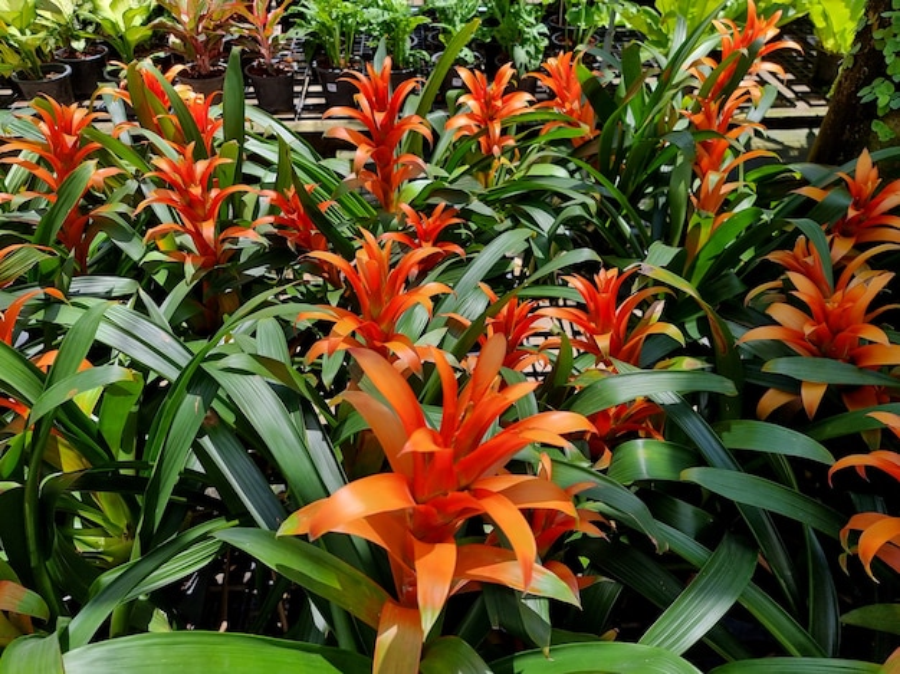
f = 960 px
Out of the long strap-shaped leaf at (39, 444) and the orange bromeliad flower at (381, 132), which is closer in? -> The long strap-shaped leaf is closest.
For the log: distance between the spot at pixel (220, 371) and the black plastic pot at (48, 84)? I need it in metres. Round it. -> I get 1.4 meters.
Find the distance between the black plastic pot at (48, 84) and the camera. I need it in metres. Round it. -> The camera is 2.0 meters from the black plastic pot at (48, 84).
Give the depth of the green leaf at (173, 441) relative to the camera. I need it in metres. Round it. -> I'd say 0.8 meters.
Is it the spot at pixel (220, 371) or the spot at pixel (269, 71) that's farther from the camera? -> The spot at pixel (269, 71) lies farther out.
For this image, determine the depth of the spot at pixel (647, 173). I need it in metres. Round it. -> Looks like 1.4 meters.
Looking at this photo, what's the depth of the spot at pixel (506, 194)? I need it in metres. Round it. -> 1.3 meters or so.
How far off is the green leaf at (173, 441) from the orange bromeliad flower at (381, 132)? I need it in metres. Round it. -> Roughly 0.6 meters in a straight line.
